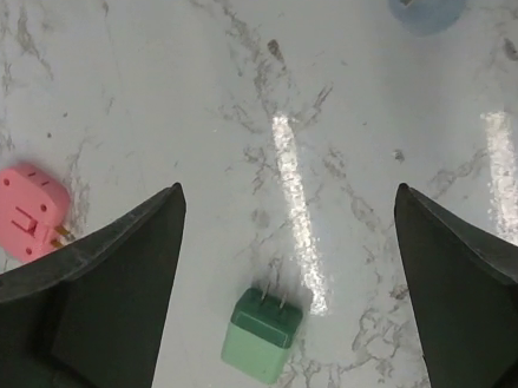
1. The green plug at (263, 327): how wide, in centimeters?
4.1cm
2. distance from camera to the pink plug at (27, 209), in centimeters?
33.1cm
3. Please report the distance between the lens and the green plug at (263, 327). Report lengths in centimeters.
27.8cm
